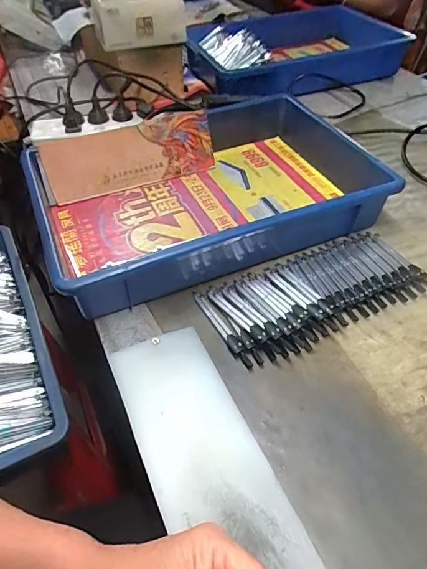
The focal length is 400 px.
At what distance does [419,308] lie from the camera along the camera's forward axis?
45.1cm

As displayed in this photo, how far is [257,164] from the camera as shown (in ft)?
2.086

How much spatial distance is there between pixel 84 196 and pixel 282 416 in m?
0.403

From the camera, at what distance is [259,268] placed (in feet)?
1.623

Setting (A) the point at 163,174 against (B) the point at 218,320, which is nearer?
(B) the point at 218,320

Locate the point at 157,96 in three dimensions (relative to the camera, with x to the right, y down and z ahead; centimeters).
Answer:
(-10.5, -35.0, 75.0)

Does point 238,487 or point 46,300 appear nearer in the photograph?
point 238,487

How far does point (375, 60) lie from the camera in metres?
0.763

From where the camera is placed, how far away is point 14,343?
56.0 centimetres

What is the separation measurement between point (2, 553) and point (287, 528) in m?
0.195

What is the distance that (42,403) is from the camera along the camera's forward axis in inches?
20.65

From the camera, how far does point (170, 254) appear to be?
41.0 cm

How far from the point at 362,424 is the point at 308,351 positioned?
85mm

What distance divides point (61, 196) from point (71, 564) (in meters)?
0.454

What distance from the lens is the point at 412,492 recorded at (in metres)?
0.327

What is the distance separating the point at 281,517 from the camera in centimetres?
31.1

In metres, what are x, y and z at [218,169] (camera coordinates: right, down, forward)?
(0.008, -0.180, 0.631)

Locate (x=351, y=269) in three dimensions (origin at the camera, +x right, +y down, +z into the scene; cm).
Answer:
(16.6, -1.8, 48.6)

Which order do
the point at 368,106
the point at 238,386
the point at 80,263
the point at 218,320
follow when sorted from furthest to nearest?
the point at 368,106
the point at 80,263
the point at 218,320
the point at 238,386

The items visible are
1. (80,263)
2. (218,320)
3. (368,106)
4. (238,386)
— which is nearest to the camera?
(238,386)

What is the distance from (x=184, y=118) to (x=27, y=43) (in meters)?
0.598

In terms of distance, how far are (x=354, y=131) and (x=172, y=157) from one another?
0.329 meters

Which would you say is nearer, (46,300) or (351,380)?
(351,380)
